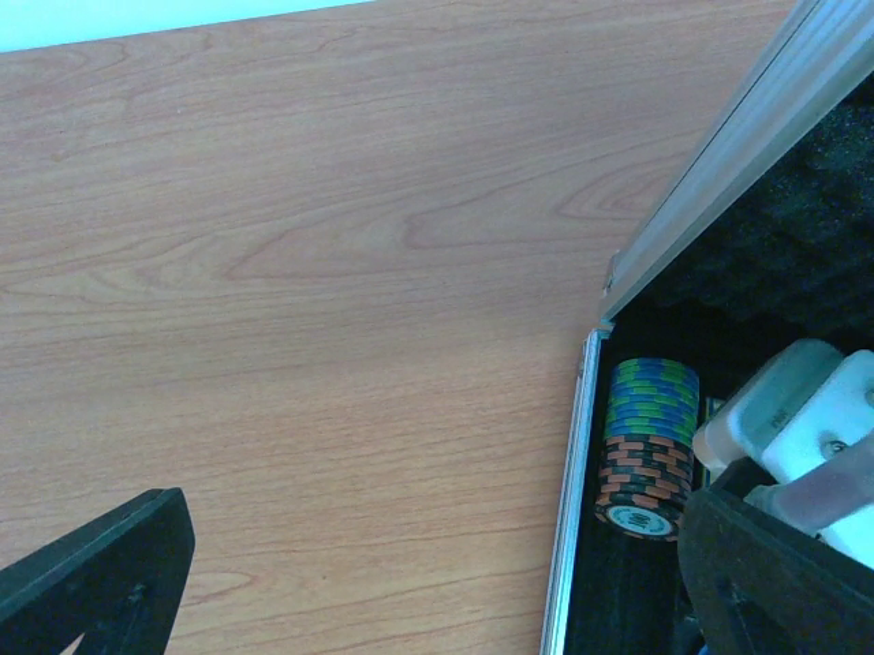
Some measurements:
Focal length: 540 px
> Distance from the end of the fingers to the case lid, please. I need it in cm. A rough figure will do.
11cm.
